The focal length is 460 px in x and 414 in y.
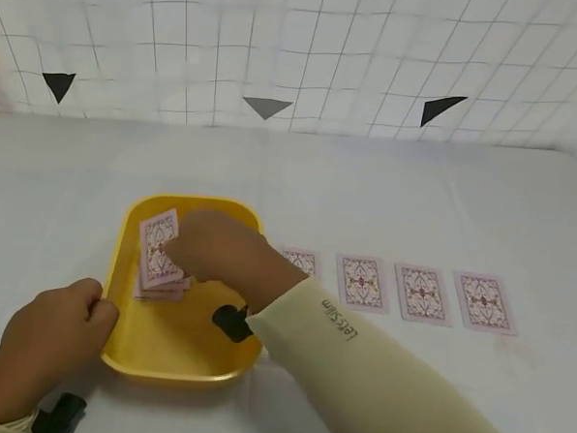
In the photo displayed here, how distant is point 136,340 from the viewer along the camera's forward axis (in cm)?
47.5

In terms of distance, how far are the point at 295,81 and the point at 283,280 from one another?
431mm

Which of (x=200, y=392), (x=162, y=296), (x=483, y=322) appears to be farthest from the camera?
(x=483, y=322)

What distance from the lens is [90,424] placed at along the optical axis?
412 millimetres

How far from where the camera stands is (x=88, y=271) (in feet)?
1.71

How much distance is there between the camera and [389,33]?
2.100 feet

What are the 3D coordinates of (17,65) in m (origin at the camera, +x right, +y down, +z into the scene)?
(-0.405, -0.251, 0.625)

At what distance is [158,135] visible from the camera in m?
0.73

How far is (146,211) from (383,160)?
409 mm

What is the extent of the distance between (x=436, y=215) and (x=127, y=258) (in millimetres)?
437

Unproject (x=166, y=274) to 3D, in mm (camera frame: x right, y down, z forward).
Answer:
(-130, 68, 474)

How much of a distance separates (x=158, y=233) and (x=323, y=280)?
0.21 m

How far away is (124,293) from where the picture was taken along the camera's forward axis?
507mm

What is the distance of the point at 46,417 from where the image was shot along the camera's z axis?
378 millimetres

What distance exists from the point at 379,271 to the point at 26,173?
0.52 meters

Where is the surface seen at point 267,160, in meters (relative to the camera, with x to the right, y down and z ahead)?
(-0.035, -0.096, 0.721)

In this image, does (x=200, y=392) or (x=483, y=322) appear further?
(x=483, y=322)

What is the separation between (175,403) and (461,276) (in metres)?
0.39

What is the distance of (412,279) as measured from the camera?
607mm

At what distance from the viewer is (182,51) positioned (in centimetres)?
63.1

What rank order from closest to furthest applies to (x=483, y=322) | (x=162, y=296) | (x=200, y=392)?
(x=200, y=392) → (x=162, y=296) → (x=483, y=322)

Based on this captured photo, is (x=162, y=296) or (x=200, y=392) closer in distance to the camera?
(x=200, y=392)
